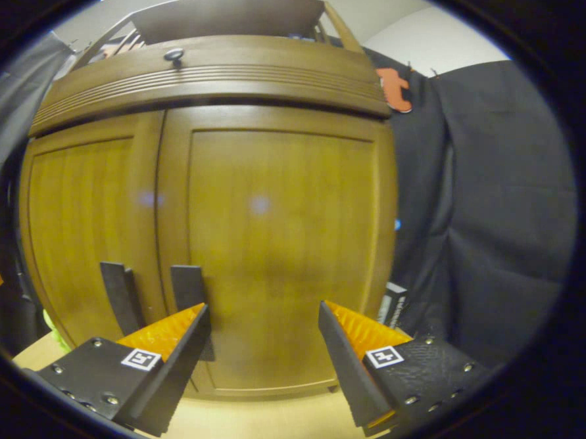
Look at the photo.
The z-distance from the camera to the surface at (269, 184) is 8 inches.
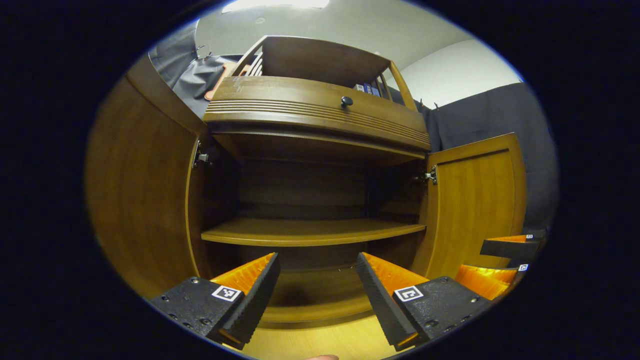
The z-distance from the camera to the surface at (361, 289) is 17 inches.
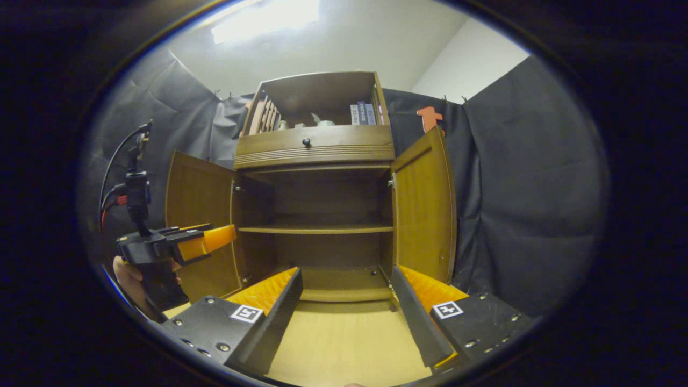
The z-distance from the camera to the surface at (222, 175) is 17 inches.
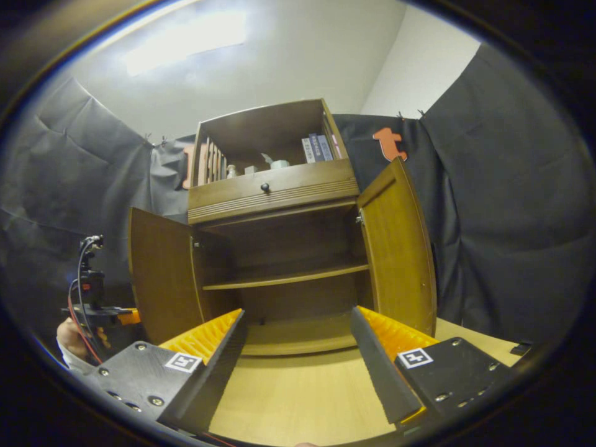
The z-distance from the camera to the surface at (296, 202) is 22 inches.
